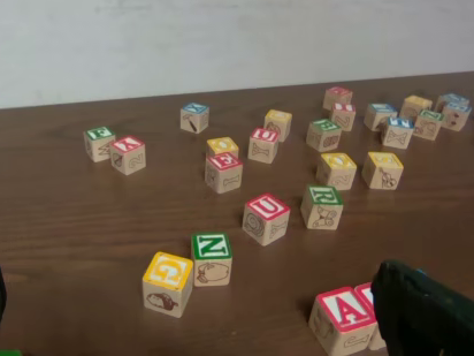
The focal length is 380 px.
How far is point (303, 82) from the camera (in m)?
0.689
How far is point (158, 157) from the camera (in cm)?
46.4
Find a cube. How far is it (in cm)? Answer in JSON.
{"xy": [166, 280], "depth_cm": 26.5}
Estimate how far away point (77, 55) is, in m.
0.572
